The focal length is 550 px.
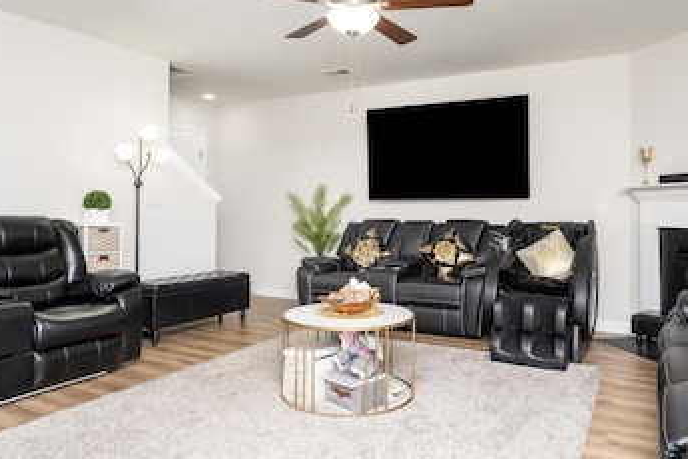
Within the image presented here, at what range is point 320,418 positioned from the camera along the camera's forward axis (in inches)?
116

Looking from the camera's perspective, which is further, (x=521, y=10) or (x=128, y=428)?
(x=521, y=10)

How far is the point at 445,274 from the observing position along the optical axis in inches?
192

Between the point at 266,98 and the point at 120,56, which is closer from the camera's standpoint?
the point at 120,56

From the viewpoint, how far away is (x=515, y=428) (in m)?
2.79

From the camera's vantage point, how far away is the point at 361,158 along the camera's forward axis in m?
6.52

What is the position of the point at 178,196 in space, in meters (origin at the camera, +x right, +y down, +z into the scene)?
(-1.66, -0.35, 5.64)

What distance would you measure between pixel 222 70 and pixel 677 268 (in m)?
4.64

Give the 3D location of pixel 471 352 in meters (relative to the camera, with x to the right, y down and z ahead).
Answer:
(0.99, 0.93, 4.23)

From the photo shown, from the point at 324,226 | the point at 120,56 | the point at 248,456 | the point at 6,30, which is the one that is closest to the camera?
the point at 248,456

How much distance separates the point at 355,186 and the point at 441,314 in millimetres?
2400

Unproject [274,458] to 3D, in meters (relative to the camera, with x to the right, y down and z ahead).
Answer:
(-0.30, 0.99, 2.49)

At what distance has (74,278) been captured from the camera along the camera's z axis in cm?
407

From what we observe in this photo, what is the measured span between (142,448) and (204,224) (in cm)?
349

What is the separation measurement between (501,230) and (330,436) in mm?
3084

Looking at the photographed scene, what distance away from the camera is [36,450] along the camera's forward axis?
2.62m

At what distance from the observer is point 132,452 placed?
258 cm

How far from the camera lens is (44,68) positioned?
14.8 ft

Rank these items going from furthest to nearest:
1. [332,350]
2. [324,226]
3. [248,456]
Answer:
[324,226]
[332,350]
[248,456]

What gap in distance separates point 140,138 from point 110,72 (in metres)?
0.64

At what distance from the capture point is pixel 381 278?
4.86 metres

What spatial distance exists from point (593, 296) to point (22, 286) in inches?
161

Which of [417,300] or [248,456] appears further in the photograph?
[417,300]
